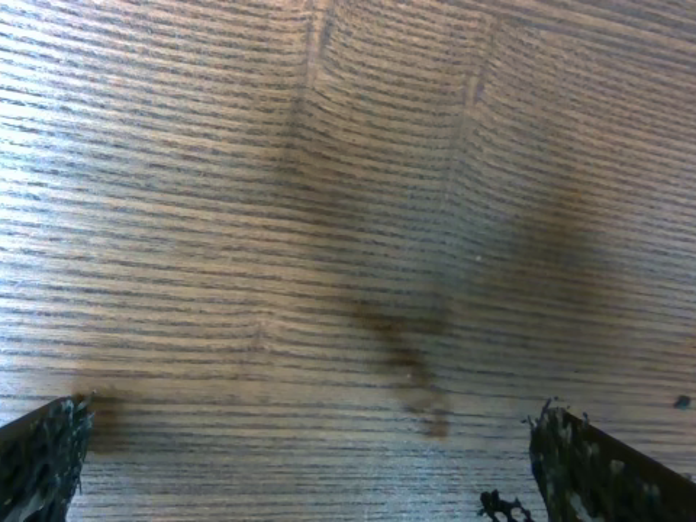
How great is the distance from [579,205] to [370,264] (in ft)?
0.182

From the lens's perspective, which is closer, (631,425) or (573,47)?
(573,47)

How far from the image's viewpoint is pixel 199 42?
0.087 meters

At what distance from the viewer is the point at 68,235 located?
8.7cm

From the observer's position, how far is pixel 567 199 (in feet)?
0.387

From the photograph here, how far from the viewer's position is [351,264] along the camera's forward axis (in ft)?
0.344

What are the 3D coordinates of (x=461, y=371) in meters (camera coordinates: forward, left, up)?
(0.120, -0.028, -0.028)

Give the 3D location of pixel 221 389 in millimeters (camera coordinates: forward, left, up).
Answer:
(102, 28, -28)

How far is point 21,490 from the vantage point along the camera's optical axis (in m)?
0.074

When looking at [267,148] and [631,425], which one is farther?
[631,425]

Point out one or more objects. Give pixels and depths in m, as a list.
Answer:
- dark stain (413, 380): 0.116 m

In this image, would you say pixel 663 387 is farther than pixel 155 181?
Yes

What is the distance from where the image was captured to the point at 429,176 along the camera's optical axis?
0.106 meters

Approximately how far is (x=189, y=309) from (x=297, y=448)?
0.141 ft

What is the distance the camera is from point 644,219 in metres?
0.126

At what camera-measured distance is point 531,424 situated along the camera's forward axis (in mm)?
130

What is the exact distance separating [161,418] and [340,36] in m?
0.088

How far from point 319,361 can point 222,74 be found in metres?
0.064
